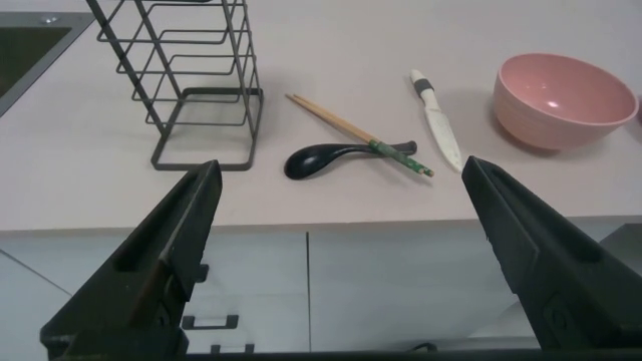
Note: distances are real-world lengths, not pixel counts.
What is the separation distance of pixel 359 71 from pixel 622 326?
51.3 centimetres

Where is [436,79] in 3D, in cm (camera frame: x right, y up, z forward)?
(19.1, 16.6, 52.4)

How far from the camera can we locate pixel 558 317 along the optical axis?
0.077 meters

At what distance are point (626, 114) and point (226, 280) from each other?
53.4 cm

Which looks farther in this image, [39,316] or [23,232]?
[39,316]

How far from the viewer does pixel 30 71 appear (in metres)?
0.503

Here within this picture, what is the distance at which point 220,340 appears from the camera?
76.2 cm

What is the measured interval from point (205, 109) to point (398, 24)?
0.444 m

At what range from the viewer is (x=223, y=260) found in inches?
16.65

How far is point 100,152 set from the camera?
39.2cm

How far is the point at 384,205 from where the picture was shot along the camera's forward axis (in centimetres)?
35.2

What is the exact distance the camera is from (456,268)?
19.14 inches

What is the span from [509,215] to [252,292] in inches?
19.01

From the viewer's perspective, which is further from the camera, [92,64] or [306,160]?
[92,64]

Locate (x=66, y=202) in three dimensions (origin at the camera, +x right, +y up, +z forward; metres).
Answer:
(-0.264, -0.020, 0.344)

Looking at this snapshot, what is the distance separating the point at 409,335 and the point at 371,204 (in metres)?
0.622

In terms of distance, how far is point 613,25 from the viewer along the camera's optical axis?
679mm

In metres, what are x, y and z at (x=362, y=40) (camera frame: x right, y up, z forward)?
(0.083, 0.264, 0.608)

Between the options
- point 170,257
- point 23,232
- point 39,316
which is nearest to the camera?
point 170,257

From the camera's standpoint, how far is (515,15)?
2.266 feet

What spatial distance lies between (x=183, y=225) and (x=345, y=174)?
29.5 centimetres

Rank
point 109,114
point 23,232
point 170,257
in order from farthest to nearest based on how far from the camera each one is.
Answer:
point 109,114
point 23,232
point 170,257

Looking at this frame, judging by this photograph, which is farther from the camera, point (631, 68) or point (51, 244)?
point (631, 68)
